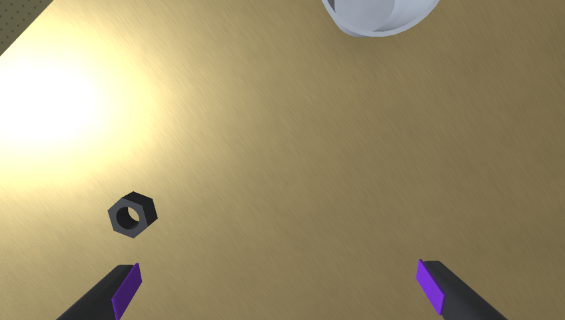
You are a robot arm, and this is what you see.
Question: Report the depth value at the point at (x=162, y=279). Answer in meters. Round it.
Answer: 0.35 m

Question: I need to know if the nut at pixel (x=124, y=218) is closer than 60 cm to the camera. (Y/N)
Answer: Y

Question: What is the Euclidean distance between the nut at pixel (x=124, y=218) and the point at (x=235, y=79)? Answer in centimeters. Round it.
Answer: 19 cm

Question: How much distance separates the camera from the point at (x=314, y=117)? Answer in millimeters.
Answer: 293 mm

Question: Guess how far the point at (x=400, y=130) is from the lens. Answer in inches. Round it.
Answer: 11 in

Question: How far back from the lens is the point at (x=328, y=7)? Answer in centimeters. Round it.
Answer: 20 cm

